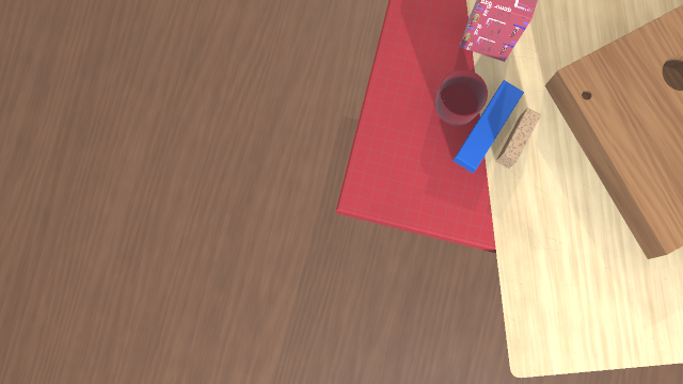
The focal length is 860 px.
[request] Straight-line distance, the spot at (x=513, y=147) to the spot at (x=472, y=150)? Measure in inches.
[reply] 2
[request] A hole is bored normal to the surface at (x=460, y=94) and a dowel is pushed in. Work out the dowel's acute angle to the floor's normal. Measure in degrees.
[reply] 0
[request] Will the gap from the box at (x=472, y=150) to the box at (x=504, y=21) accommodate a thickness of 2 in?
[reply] No.
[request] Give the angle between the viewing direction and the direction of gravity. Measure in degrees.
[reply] 9
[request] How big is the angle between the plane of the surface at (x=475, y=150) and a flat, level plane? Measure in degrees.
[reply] 0
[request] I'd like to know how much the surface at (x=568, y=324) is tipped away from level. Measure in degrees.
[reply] 0
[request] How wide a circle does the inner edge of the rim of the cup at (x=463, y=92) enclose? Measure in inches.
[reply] 2
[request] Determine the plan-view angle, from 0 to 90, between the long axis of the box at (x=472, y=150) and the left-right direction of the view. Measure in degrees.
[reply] 58
